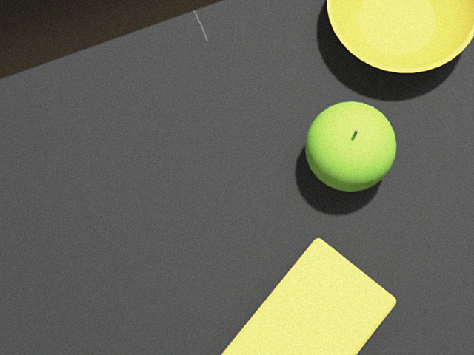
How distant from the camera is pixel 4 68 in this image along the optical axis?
1.010 m

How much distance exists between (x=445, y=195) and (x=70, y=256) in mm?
287

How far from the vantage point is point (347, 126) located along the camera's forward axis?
475 millimetres

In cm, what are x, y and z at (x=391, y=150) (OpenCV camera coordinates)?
(10.8, -1.9, 48.2)

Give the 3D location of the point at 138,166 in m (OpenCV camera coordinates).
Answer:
(-0.077, -0.009, 0.537)

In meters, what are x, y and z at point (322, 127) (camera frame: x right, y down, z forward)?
(0.060, -0.035, 0.482)

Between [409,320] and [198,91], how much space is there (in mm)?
238

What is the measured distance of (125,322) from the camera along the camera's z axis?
0.508m

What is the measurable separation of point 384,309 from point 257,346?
92mm

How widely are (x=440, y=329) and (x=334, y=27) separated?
0.775ft

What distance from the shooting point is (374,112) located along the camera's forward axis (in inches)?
19.11

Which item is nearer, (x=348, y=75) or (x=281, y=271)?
(x=281, y=271)

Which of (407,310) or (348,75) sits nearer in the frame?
(407,310)

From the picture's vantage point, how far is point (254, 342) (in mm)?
475

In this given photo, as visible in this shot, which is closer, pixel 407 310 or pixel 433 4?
pixel 407 310

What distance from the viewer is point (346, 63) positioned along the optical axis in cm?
54.9

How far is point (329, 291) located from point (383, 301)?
3.7cm

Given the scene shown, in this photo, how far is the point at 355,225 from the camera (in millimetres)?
517

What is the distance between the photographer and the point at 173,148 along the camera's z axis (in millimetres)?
539

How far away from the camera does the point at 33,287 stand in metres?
0.518

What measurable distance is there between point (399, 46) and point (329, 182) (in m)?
0.137
